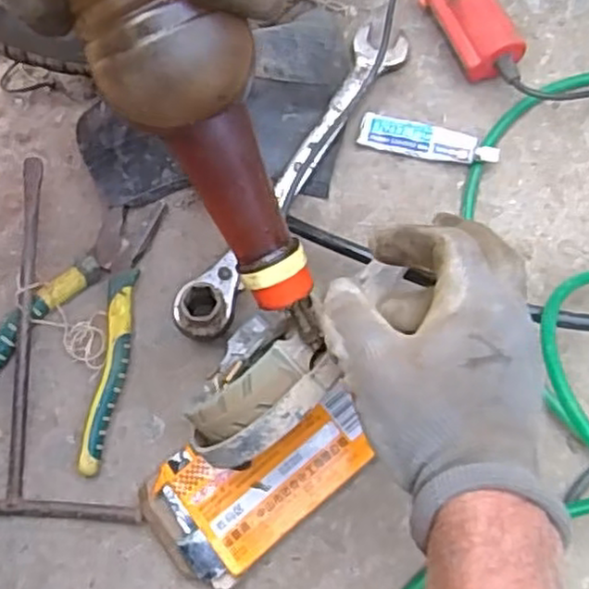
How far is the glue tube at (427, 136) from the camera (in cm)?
51.8
